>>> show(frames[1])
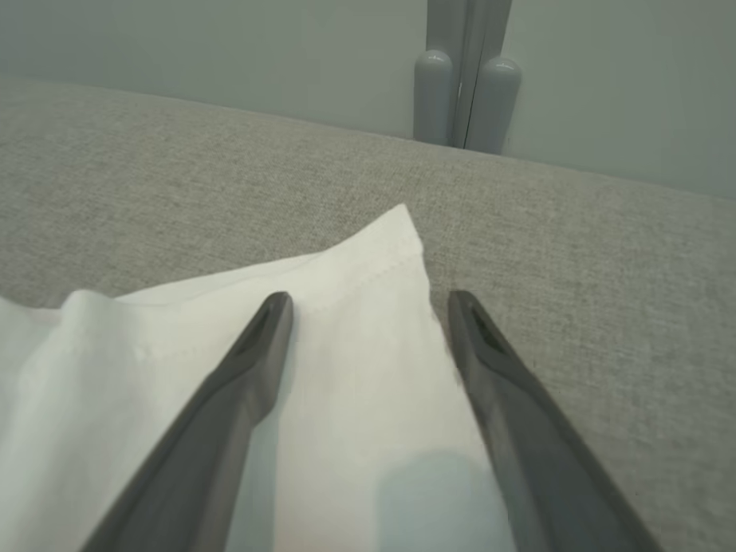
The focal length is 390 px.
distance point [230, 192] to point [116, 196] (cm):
4.1
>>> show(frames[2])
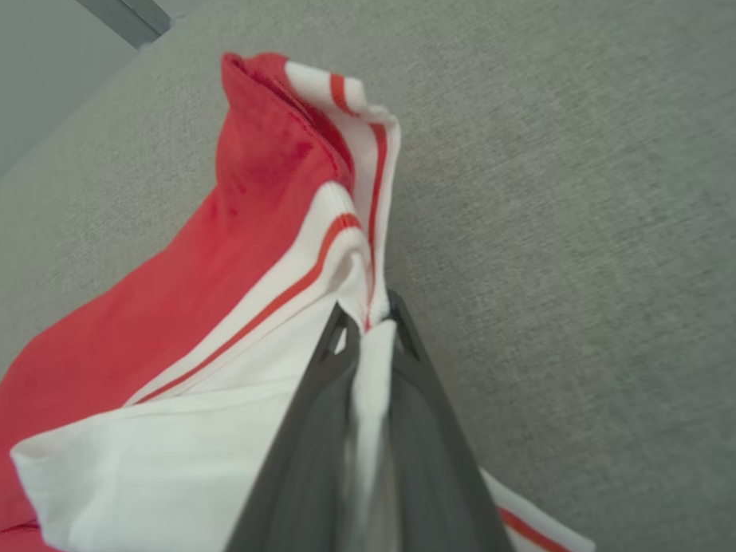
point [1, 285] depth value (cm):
18.7
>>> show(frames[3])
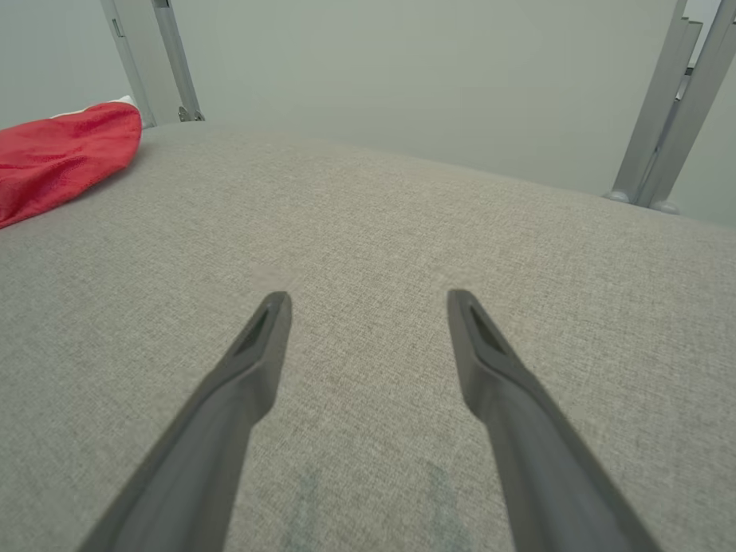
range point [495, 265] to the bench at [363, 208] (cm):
10.9
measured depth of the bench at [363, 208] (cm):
29.8
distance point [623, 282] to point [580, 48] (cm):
43.6
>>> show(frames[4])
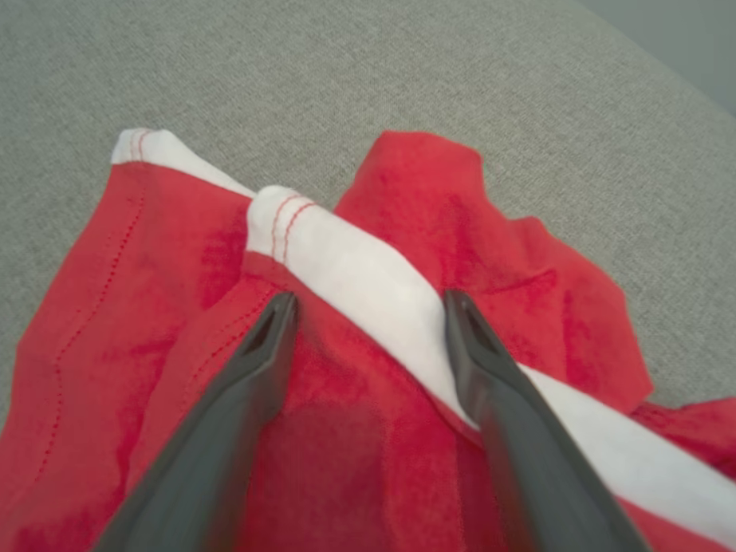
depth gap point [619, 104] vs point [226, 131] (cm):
3.8
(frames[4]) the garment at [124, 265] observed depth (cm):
11.5
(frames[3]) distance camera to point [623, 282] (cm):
22.5
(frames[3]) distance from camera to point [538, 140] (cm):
59.9
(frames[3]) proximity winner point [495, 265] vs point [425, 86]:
point [495, 265]
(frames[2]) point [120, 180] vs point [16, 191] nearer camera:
point [120, 180]
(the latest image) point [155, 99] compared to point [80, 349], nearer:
point [80, 349]
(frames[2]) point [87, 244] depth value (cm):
17.1
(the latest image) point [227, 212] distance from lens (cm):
11.7
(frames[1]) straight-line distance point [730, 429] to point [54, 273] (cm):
18.8
